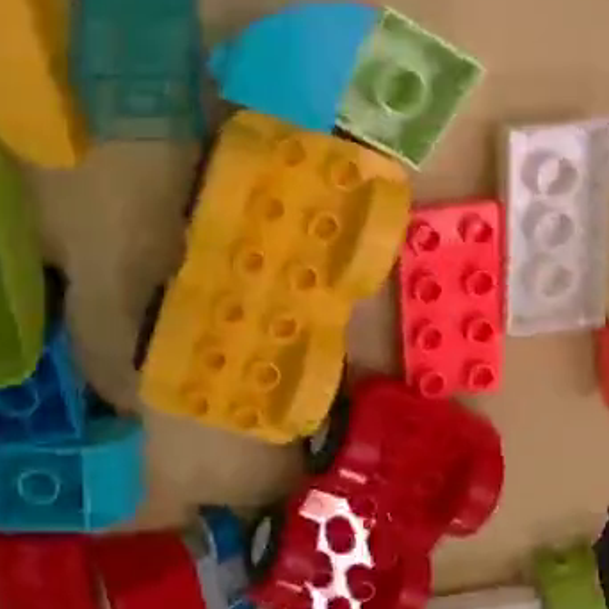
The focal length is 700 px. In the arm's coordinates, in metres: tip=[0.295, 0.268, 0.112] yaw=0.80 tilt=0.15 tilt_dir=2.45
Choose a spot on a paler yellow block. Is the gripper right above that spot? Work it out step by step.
Paler yellow block: pixel (298, 223)
Spot straight below the gripper: (270, 295)
Offset right in the picture ~ 0.008 m
Offset up in the picture ~ 0.020 m
Picture right, in the arm's axes = (cos(yaw), sin(yaw)) = (cos(0.80), sin(0.80)) = (0.697, 0.717)
Picture up, in the arm's axes = (-sin(yaw), cos(yaw)) = (-0.717, 0.697)
Move = offset right * picture right + offset up * picture up = 0.008 * (0.697, 0.717) + 0.020 * (-0.717, 0.697) = (-0.009, 0.020) m
New position = tip + move = (0.295, 0.268) + (-0.009, 0.020) = (0.286, 0.288) m
Length of the move = sqrt((-0.009)**2 + 0.020**2) = 0.022 m
Lined up (within 0.02 m)? 0.022 >= 0.02, so no
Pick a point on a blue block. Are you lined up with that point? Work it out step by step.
Blue block: pixel (287, 66)
Spot straight below the gripper: (270, 295)
Offset right in the picture ~ 0.004 m
Offset up in the picture ~ 0.063 m
Picture right, in the arm's axes = (cos(yaw), sin(yaw)) = (cos(0.80), sin(0.80)) = (0.697, 0.717)
Picture up, in the arm's axes = (-sin(yaw), cos(yaw)) = (-0.717, 0.697)
Move = offset right * picture right + offset up * picture up = 0.004 * (0.697, 0.717) + 0.063 * (-0.717, 0.697) = (-0.042, 0.047) m
New position = tip + move = (0.295, 0.268) + (-0.042, 0.047) = (0.253, 0.315) m
Length of the move = sqrt((-0.042)**2 + 0.047**2) = 0.063 m
Lined up (within 0.02 m)? 0.063 >= 0.02, so no
